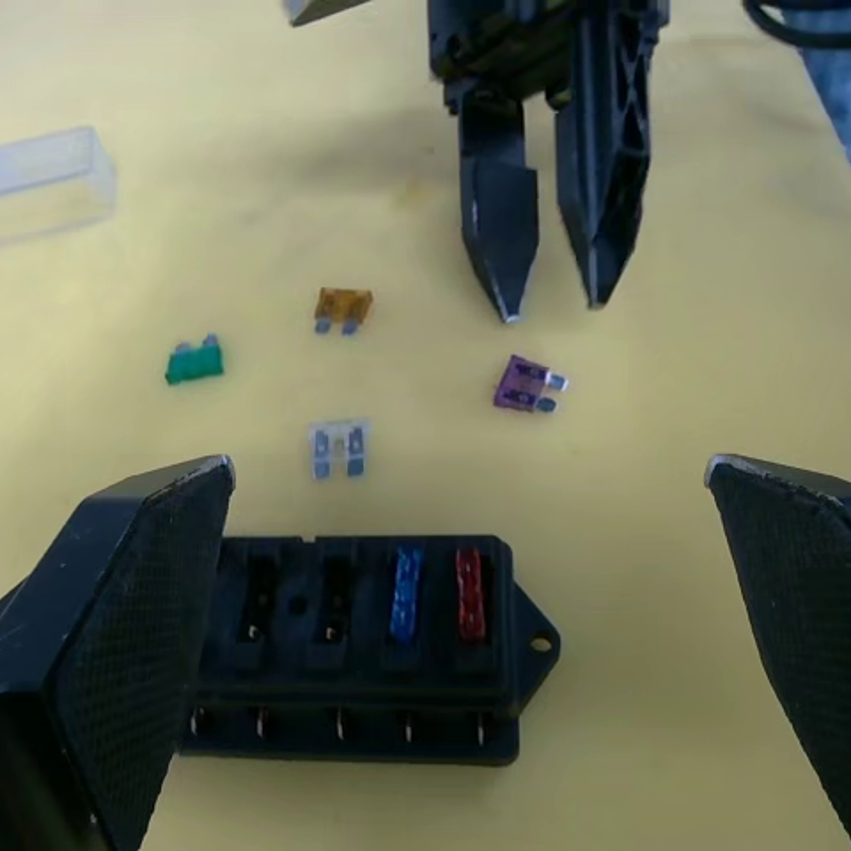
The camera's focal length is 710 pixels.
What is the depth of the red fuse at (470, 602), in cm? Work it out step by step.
True size ≈ 1.9 cm
Endpoints: (466, 548), (473, 642)
Size in pixels = √((473 − 466)² + (642 − 548)²) = 94 px
Depth = focal length × true size / size in pixels = 710 × 1.9 / 94 = 14.4 cm
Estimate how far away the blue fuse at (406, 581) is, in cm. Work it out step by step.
True size ≈ 2.1 cm
Endpoints: (401, 642), (409, 547)
Size in pixels = √((409 − 401)² + (642 − 547)²) = 95 px
Depth = focal length × true size / size in pixels = 710 × 2.1 / 95 = 15.7 cm
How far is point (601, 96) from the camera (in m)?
0.177
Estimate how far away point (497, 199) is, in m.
0.223
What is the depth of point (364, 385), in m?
0.226
